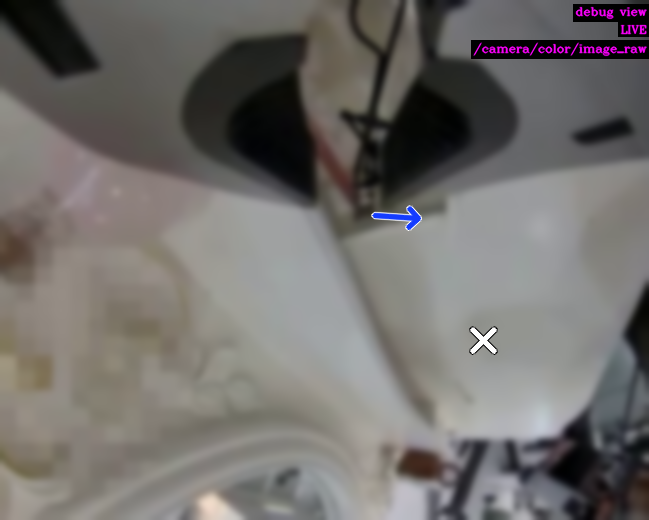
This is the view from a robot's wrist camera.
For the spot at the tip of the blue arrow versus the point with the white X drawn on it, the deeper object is the point with the white X drawn on it.
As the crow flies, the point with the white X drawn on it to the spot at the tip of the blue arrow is 22.6cm.
